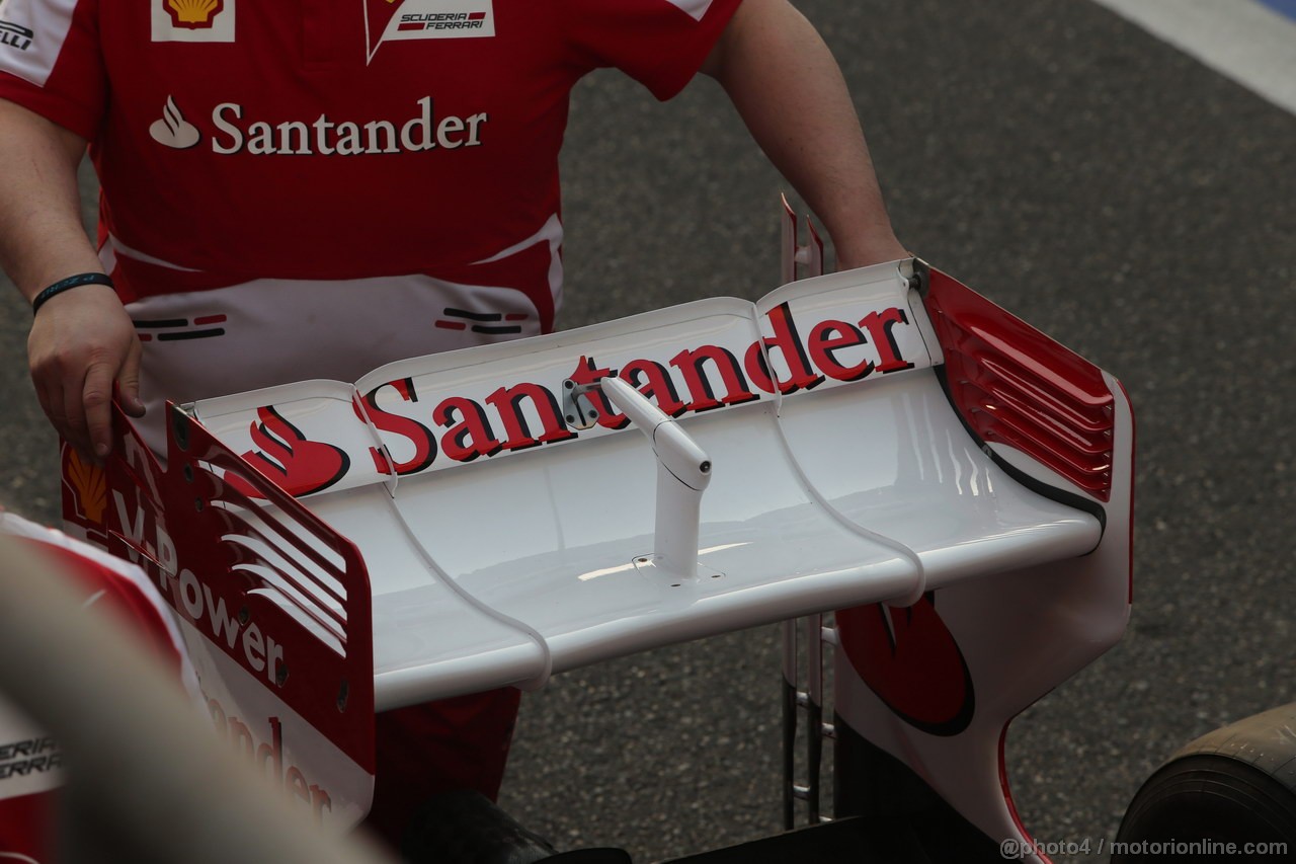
To fit around the metal bracket on wing, the fingers should spread 0.04 metres.
Physically, the red and white bodywork @ (x=664, y=518) is about 0.93 metres in length.
The object referred to as the black wristband @ (x=69, y=286) is roughly 0.07 metres long.
